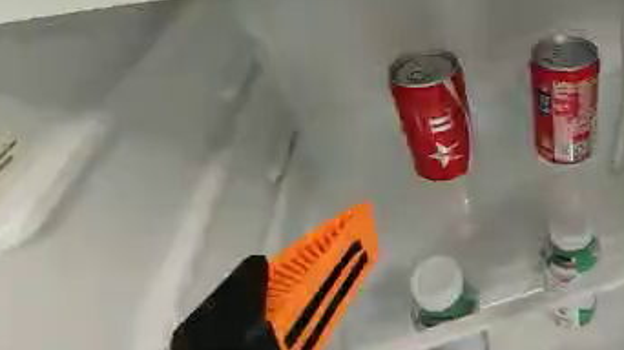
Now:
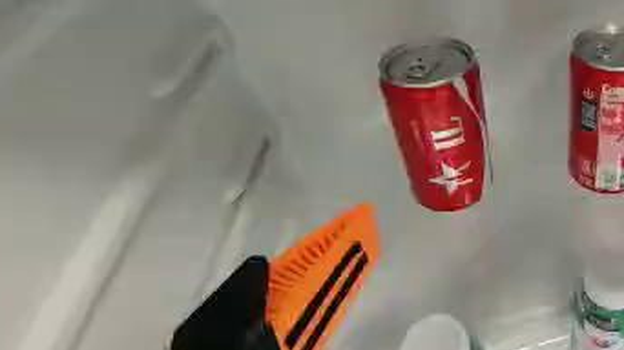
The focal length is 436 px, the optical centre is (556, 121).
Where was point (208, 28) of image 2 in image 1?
[252, 48]
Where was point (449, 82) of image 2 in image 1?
[441, 83]
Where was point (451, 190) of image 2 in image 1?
[444, 164]
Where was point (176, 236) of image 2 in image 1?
[246, 201]
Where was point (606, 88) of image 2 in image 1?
[556, 83]
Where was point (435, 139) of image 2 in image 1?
[431, 125]
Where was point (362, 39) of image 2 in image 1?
[368, 50]
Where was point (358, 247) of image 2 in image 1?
on the gripper
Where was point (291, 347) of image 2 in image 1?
on the gripper
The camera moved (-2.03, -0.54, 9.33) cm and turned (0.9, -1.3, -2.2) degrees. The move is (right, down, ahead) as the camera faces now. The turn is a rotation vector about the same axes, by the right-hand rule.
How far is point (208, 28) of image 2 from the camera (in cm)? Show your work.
Same point in image 1: (252, 48)
Lens distortion: small
Corrected for the turn = (252, 48) rotated by (-0.9, 1.3, 2.2) degrees = (270, 45)
Disparity in x = 270 − 208 = 62 px
Pixels from centre = 270 − 556 = -286 px
Depth = (focal length × move right − pixels from centre × move ahead) / disparity = (436 × (-2.03) − (-286) × 9.33) / 62 = (-885.08 − (-2668.38)) / 62 = 1783.3 / 62 = 28.8 cm
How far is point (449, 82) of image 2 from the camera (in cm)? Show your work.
Same point in image 1: (441, 83)
Lens distortion: small
Corrected for the turn = (441, 83) rotated by (-0.9, 1.3, 2.2) degrees = (453, 86)
Disparity in x = 453 − 449 = 4 px, too small to triangulate
Estimated depth ≈ 24.0 cm
